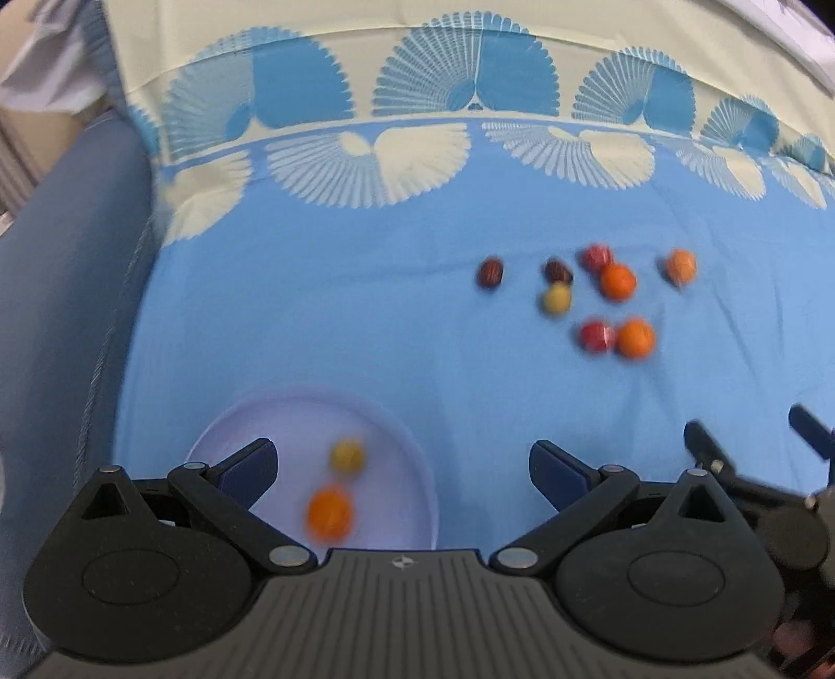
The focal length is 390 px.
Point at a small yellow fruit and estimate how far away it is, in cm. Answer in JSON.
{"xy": [347, 456], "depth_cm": 26.9}
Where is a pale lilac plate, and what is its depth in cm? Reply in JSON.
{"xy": [407, 444], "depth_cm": 26.5}
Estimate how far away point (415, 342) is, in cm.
33.7
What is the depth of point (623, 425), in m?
0.280
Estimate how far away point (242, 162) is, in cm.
46.4
